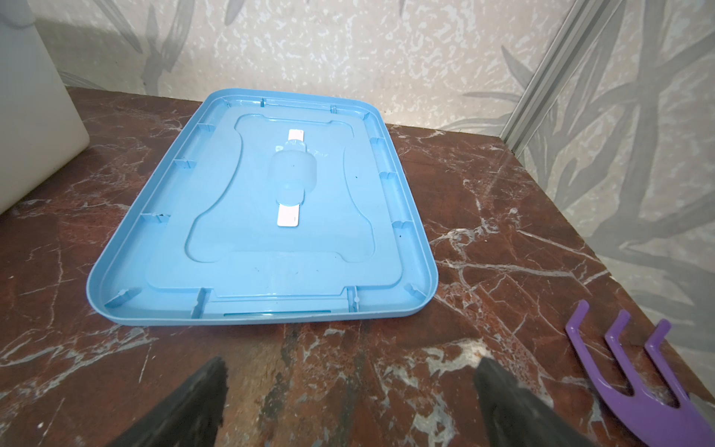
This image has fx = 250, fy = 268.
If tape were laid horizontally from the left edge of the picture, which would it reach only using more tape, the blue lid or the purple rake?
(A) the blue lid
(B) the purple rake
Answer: B
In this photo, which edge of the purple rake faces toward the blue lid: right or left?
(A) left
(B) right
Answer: A
